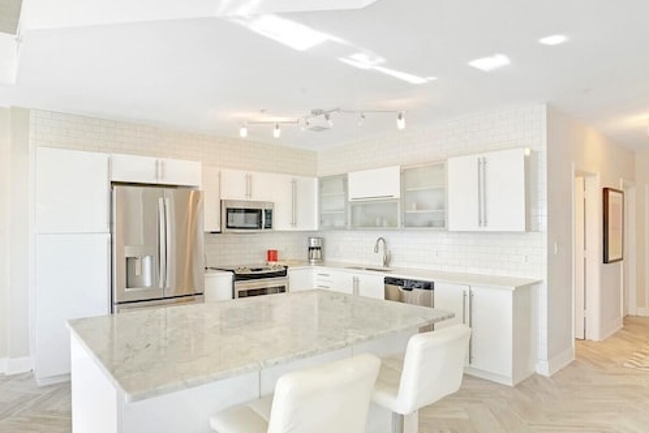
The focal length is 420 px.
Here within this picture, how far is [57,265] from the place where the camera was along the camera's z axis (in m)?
3.71

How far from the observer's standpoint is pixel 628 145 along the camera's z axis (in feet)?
20.9

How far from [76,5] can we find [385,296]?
386 centimetres

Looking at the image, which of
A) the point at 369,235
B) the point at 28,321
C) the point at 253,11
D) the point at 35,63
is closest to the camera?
the point at 253,11

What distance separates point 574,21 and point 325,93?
6.14 ft

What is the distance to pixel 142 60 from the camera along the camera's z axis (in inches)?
116

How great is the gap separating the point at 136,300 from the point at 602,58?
14.4 feet

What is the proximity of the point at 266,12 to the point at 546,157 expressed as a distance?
10.4 feet

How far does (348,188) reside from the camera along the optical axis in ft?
18.7

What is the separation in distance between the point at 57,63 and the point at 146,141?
188cm

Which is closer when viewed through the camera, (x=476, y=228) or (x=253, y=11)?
(x=253, y=11)

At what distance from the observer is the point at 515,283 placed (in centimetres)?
396

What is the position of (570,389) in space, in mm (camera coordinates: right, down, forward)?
(2210, 1563, 3827)

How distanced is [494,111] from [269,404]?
3890 millimetres

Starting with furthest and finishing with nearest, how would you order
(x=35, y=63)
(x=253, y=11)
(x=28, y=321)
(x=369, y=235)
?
(x=369, y=235)
(x=28, y=321)
(x=35, y=63)
(x=253, y=11)

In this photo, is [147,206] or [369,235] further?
[369,235]

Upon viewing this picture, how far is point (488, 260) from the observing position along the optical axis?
4.61 metres

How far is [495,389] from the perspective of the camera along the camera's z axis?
380 cm

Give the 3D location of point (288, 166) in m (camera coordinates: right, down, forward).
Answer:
(-0.54, -0.73, 6.13)

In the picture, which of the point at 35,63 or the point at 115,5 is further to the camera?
the point at 35,63

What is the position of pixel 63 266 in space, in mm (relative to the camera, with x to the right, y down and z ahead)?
(-2437, 470, 3736)

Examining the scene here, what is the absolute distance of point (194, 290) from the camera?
14.4 ft

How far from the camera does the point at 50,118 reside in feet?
13.7
